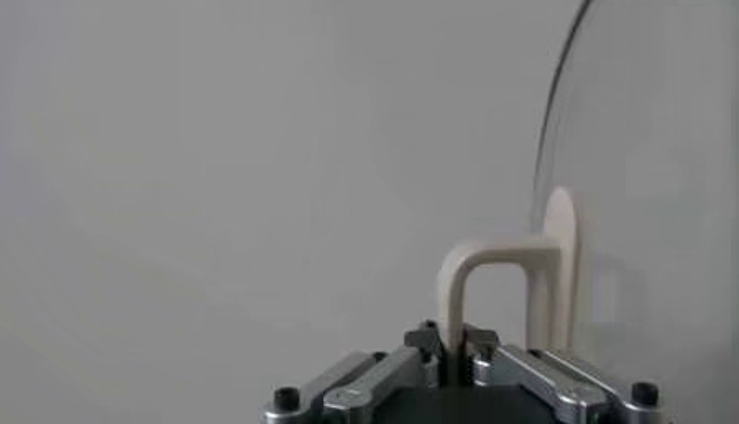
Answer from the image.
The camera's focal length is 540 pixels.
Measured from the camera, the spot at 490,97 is 58.8 centimetres away.
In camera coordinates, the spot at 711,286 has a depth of 57.5 centimetres.
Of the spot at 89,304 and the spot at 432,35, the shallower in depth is the spot at 432,35.
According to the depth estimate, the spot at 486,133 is 59.6 centimetres from the camera.
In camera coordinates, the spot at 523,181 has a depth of 59.9 centimetres.
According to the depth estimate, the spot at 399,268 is 64.7 centimetres from the camera.
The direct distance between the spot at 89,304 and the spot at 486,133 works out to 56.6 centimetres.
